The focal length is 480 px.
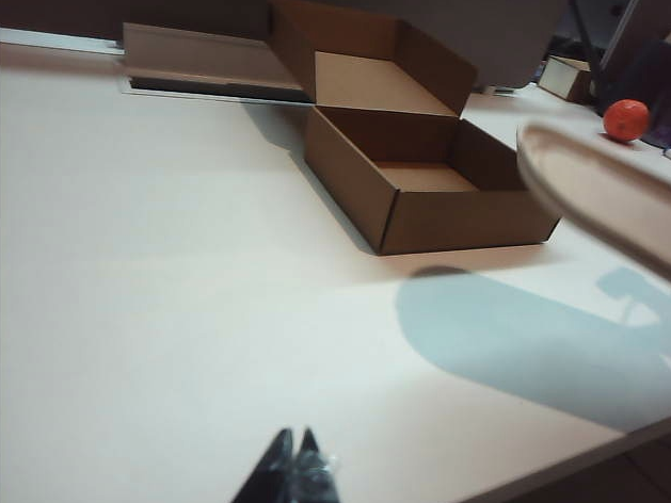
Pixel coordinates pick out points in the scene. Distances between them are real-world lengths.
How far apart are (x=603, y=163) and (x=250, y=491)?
0.354 meters

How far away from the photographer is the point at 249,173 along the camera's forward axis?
490mm

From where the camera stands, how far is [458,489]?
24.8 cm

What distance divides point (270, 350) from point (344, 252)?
13.2 cm

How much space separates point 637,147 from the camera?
91.5cm

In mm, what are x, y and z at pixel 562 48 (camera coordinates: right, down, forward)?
(624, -558, 1328)

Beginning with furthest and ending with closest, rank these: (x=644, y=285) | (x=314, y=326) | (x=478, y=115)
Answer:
1. (x=478, y=115)
2. (x=644, y=285)
3. (x=314, y=326)

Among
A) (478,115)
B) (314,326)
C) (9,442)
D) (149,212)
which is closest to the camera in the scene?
(9,442)

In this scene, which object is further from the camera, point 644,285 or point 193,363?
point 644,285

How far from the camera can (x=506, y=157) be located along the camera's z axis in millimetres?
535

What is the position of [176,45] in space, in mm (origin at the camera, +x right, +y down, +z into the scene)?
(-218, -284, 675)

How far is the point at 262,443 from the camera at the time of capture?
24.8cm

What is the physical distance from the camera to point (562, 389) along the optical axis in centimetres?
32.5

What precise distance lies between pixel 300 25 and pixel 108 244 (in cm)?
43.2

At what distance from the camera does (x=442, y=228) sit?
423 mm

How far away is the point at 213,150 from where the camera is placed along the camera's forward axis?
515 millimetres

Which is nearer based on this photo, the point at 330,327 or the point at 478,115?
the point at 330,327

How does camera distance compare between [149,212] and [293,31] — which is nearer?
[149,212]

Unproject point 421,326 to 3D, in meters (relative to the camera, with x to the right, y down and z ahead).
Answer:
(0.063, 0.054, 0.349)

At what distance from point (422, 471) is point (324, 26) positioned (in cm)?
58.6

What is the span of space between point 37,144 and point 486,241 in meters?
0.425

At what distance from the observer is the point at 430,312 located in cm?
36.4

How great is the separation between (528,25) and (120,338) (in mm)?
949
